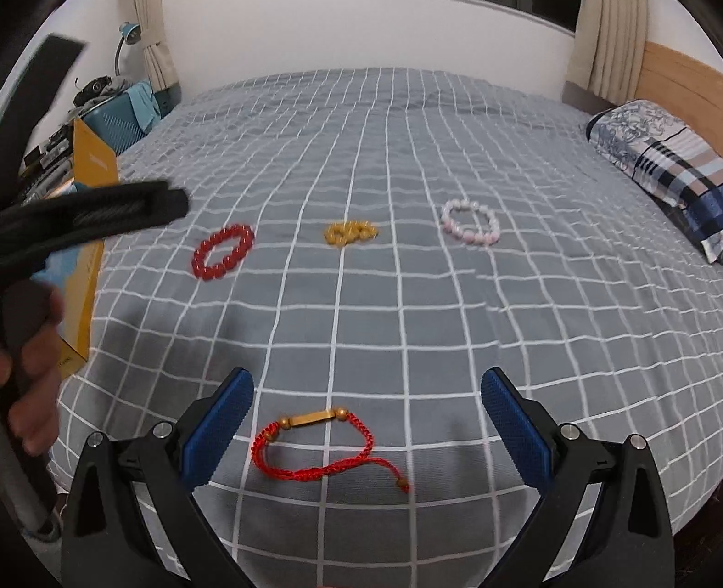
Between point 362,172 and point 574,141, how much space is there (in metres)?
0.764

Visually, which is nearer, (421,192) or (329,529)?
(329,529)

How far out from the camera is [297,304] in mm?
225

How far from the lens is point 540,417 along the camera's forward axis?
0.070 m

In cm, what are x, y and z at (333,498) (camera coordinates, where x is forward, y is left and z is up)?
(12.8, 1.7, -11.4)

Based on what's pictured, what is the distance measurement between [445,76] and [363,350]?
3.435 ft

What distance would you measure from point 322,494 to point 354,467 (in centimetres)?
2.5

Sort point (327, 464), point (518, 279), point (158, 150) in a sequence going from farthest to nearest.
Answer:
1. point (158, 150)
2. point (518, 279)
3. point (327, 464)

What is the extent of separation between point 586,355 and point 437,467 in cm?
16.1

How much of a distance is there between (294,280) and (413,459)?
0.556ft

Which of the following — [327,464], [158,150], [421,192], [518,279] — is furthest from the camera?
[158,150]

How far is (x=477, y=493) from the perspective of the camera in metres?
0.124

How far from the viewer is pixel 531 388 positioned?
0.563ft

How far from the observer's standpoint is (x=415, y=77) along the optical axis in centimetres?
74.7

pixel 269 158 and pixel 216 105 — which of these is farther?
pixel 216 105

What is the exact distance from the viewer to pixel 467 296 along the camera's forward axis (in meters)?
0.225

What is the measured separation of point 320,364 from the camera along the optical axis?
7.47 inches

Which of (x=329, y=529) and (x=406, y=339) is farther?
(x=406, y=339)

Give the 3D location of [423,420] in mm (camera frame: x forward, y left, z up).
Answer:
(161, -38, -79)

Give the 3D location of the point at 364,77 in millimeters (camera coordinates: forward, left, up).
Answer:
(779, -5, 754)

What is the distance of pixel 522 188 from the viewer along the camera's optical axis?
0.359m

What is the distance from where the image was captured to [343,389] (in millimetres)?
177

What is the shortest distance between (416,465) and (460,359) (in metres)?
0.082
